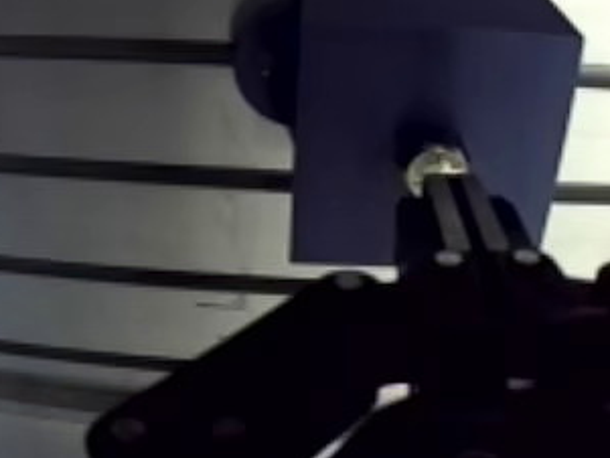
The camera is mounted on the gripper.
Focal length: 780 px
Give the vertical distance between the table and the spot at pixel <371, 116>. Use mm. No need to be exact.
70
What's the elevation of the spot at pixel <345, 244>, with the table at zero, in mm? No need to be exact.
71
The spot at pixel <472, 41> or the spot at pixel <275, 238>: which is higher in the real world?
spot at pixel <472, 41>
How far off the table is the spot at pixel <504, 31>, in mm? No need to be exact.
68
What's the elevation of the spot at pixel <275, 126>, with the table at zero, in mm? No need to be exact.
0
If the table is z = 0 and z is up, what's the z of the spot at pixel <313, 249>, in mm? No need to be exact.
71
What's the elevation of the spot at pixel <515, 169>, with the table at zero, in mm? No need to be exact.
70
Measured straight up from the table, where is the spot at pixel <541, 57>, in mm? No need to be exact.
69
